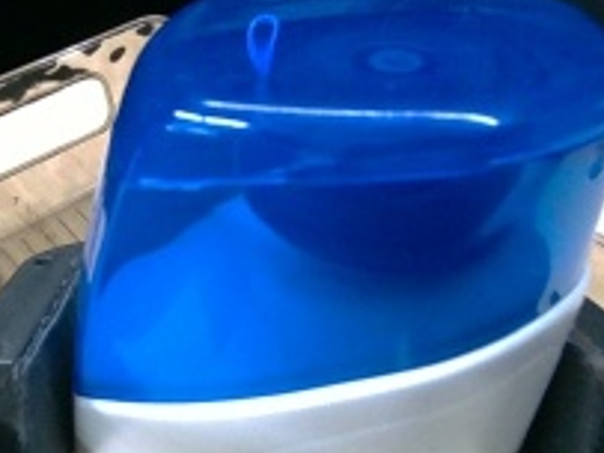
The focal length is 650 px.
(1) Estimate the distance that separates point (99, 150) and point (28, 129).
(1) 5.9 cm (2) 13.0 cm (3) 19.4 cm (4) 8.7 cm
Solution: (4) 8.7 cm
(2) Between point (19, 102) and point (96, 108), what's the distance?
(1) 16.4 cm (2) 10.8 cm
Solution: (2) 10.8 cm
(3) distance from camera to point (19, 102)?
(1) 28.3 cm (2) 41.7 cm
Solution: (1) 28.3 cm
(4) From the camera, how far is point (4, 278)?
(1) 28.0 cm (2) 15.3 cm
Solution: (1) 28.0 cm
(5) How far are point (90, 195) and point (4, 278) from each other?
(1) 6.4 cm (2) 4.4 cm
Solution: (1) 6.4 cm
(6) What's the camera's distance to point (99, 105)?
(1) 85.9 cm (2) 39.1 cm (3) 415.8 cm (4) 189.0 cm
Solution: (2) 39.1 cm
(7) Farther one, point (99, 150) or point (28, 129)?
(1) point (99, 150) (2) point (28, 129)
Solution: (2) point (28, 129)
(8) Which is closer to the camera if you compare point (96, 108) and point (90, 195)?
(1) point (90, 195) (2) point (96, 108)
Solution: (1) point (90, 195)
